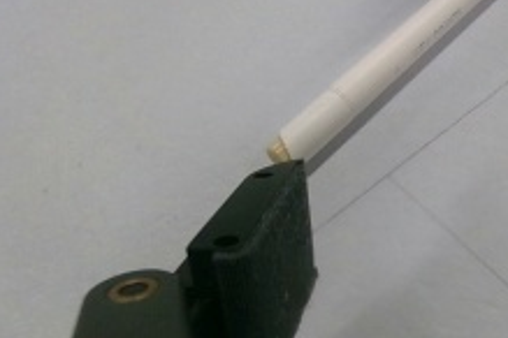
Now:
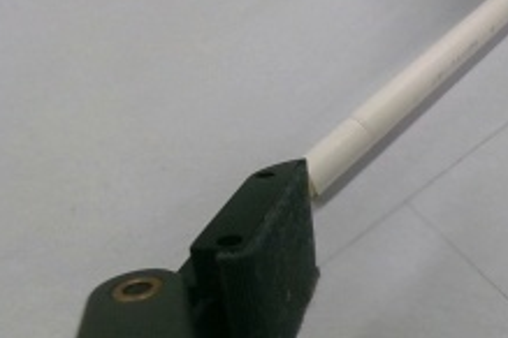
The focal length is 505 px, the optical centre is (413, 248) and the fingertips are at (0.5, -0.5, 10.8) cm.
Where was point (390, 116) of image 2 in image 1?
[371, 88]
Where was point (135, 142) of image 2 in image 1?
[109, 120]
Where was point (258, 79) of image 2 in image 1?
[235, 53]
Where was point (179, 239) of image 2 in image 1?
[155, 218]
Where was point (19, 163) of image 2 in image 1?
out of view
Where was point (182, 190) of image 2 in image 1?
[157, 169]
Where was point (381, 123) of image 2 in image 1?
[362, 96]
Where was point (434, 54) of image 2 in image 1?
[416, 24]
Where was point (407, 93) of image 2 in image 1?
[388, 64]
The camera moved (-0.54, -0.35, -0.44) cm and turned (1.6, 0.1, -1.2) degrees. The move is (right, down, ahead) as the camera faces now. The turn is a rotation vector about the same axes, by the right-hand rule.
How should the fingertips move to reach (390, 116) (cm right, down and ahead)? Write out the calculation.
In image 1: (371, 88)
Lens distortion: small
Corrected for the turn = (371, 88) rotated by (-1.6, -0.1, 1.2) degrees = (374, 103)
Parallax in x = 374 - 390 = -16 px
Pixels from centre = 374 - 413 = -39 px
Depth = (focal length × move right - pixels from centre × move ahead) / parallax = (505 × (-0.54) - (-39) × (-0.44)) / (-16) = (-272.7 - 17.16) / (-16) = -289.86 / (-16) = 18.1 cm
Right of the camera = (x - centre x) × depth / focal length = (390 - 413) × 18.1 / 505 = -0.8 cm
Down from the camera = (y - centre y) × depth / focal length = (116 - 248) × 18.1 / 505 = -4.7 cm
Offset = (right, down, depth) - fingertips = (-0.8, -4.7, 18.1) - (0.5, -0.5, 10.8) = (-1.3, -4.2, 7.3) cm
Would closing now pinch that exact spot? no
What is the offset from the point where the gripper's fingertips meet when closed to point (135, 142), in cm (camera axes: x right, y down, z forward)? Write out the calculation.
In image 1: (109, 120)
Lens distortion: small
Corrected for the turn = (109, 120) rotated by (-1.6, -0.1, 1.2) degrees = (112, 128)
Parallax in x = 112 - 135 = -23 px
Pixels from centre = 112 - 413 = -301 px
Depth = (focal length × move right - pixels from centre × move ahead) / parallax = (505 × (-0.54) - (-301) × (-0.44)) / (-23) = (-272.7 - 132.44) / (-23) = -405.14 / (-23) = 17.6 cm
Right of the camera = (x - centre x) × depth / focal length = (135 - 413) × 17.6 / 505 = -9.7 cm
Down from the camera = (y - centre y) × depth / focal length = (142 - 248) × 17.6 / 505 = -3.7 cm
Offset = (right, down, depth) - fingertips = (-9.7, -3.7, 17.6) - (0.5, -0.5, 10.8) = (-10.2, -3.2, 6.8) cm
Would closing now pinch that exact spot? no
